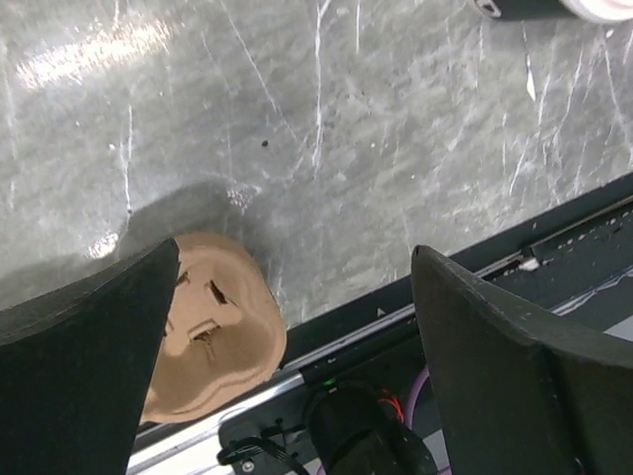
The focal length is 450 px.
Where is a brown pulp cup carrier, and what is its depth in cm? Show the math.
Location: (224, 342)
Edge pixels: (207, 413), (239, 245)
Apparent span = √((239 - 207)² + (413 - 245)²) = 171 px
Actual span ≈ 11.0 cm
Depth = focal length · actual span / apparent span = 450 · 11.0 / 171 = 28.9 cm
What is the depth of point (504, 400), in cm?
7.9
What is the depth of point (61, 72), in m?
0.28
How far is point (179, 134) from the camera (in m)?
0.31
